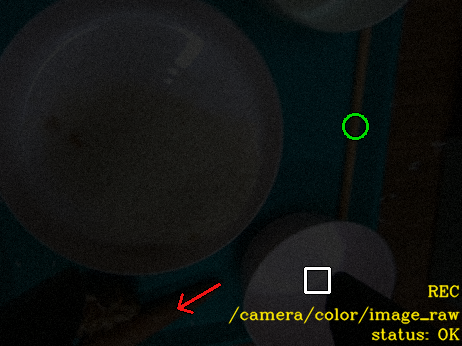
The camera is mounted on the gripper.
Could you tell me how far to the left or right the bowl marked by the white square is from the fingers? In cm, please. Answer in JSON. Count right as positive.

{"right_cm": 9.6}

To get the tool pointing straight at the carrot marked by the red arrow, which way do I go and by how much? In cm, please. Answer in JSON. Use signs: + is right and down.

{"right_cm": -2.1, "down_cm": 13.0}

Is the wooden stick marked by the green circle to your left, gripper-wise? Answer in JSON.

{"answer": false}

